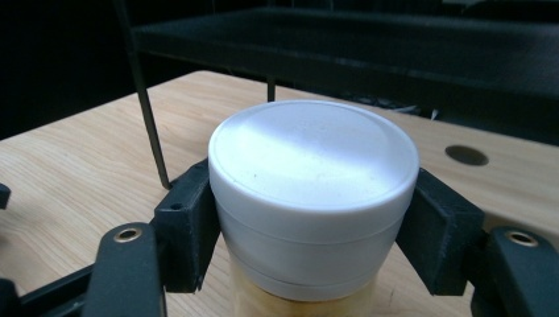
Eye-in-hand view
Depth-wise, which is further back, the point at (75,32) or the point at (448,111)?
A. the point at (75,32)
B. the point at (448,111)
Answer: A
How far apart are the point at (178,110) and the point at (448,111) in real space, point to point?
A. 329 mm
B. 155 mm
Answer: A
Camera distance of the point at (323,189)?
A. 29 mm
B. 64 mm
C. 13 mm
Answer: B
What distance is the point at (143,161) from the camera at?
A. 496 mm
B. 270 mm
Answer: B
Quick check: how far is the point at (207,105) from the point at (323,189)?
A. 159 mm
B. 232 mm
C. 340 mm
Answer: C
